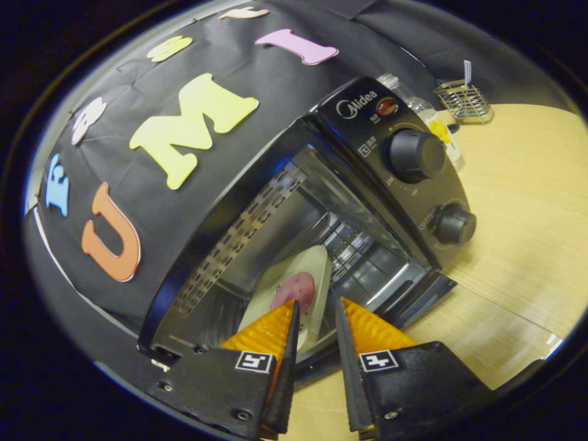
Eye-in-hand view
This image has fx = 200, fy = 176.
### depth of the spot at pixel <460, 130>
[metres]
0.258 metres

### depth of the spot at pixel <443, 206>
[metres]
0.112 metres

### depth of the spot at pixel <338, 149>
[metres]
0.093 metres

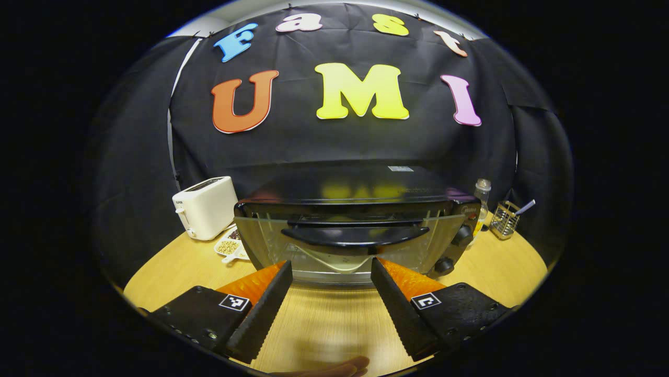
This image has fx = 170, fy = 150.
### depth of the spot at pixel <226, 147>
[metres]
0.549 metres

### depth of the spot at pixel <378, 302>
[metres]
0.211 metres

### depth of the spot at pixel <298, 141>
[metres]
0.556 metres

